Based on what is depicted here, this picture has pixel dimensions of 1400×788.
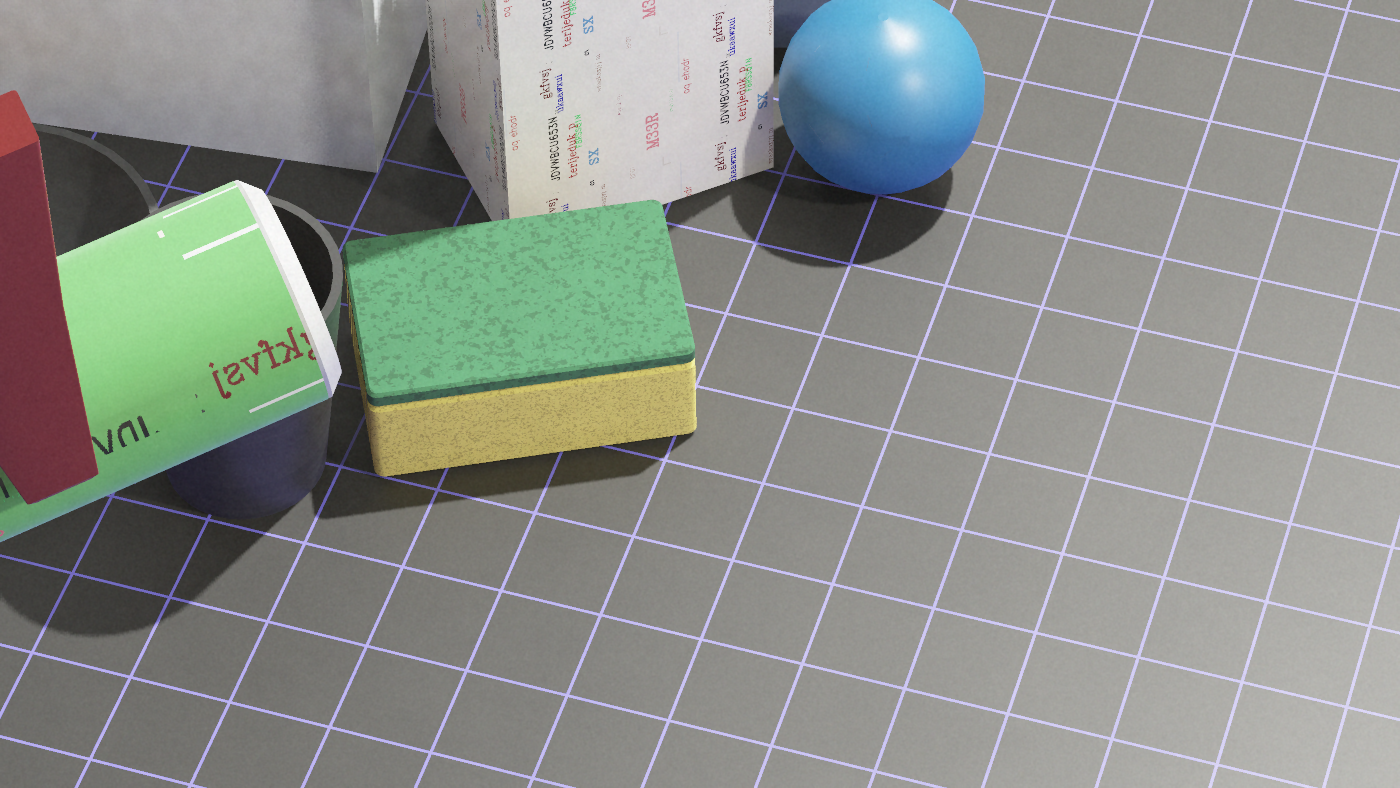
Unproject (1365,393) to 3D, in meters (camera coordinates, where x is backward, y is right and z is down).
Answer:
(-1.527, 0.210, 0.000)

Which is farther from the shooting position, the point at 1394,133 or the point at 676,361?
the point at 1394,133

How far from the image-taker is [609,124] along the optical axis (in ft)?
5.06

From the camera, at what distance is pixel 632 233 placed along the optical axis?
152.0 centimetres

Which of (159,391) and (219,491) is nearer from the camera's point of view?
(159,391)

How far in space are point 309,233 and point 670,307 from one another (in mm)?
116

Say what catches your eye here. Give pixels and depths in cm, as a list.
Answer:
- sponge [520, 337]: 149.3 cm

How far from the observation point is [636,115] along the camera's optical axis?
154.6 centimetres

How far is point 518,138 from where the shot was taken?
1530 mm

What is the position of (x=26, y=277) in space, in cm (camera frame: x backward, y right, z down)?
(-100.3, -14.0, -2.4)

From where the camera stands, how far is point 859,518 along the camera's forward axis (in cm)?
149.6

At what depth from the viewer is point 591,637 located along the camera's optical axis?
1.47 meters

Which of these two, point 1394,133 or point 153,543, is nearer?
point 153,543

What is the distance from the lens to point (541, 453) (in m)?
1.51

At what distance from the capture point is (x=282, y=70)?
5.140 ft

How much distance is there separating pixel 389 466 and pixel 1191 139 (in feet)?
0.97

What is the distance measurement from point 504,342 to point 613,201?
9.8 cm

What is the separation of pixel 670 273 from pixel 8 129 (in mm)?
546
